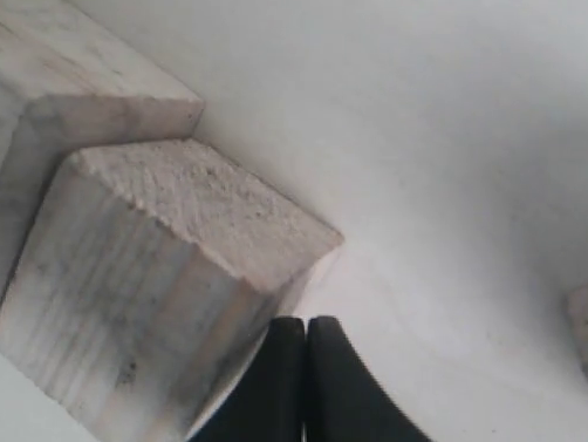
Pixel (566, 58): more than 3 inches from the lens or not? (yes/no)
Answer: Yes
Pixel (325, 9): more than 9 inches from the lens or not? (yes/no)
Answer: No
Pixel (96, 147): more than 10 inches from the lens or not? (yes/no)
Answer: No
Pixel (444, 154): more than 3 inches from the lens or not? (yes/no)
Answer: Yes
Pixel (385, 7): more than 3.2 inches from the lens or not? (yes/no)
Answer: Yes
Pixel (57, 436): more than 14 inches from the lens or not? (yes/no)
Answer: No
